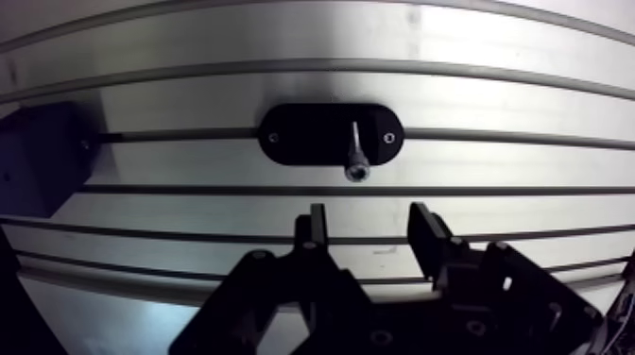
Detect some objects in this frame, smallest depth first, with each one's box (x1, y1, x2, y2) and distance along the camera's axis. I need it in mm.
silver metal bolt: [345, 122, 370, 182]; 218 mm
dark blue block: [0, 103, 98, 217]; 231 mm
black oval plate: [257, 103, 404, 166]; 255 mm

